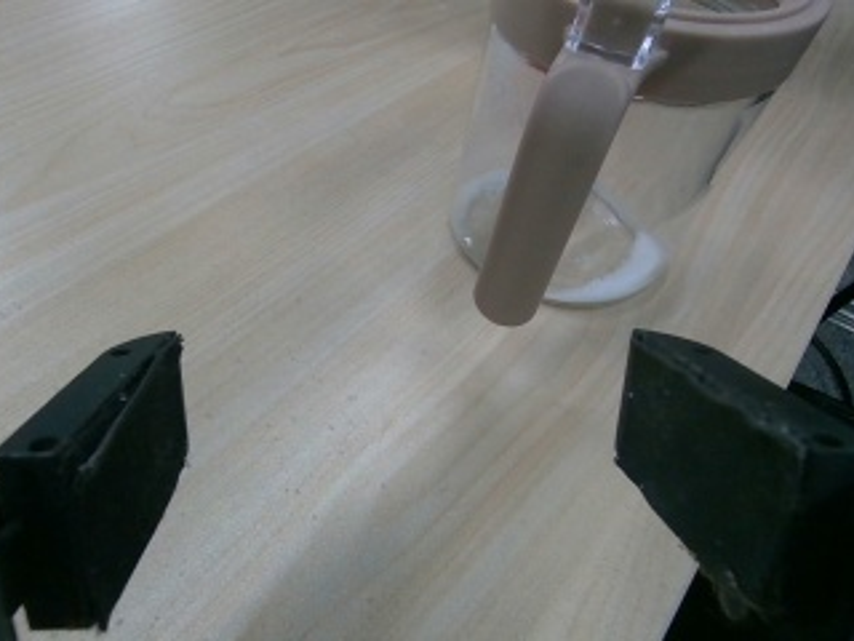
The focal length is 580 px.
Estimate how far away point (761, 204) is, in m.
0.24
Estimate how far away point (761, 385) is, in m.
0.08
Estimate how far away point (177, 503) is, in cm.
14.7
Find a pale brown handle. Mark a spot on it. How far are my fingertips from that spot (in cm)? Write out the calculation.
Where the fingertips would meet: pixel (407, 359), depth ≈ 11.4 cm
Pale brown handle: pixel (588, 89), depth ≈ 11.7 cm
Forward = object depth - fingertip depth = 11.7 - 11.4 = 0.3 cm
Right of the fingertips ≈ 3.7 cm
Down from the fingertips ≈ -5.4 cm
Distance = sqrt(forward^2 + right^2 + down^2) = sqrt(0.3^2 + 3.7^2 + (-5.4)^2) = 6.6 cm
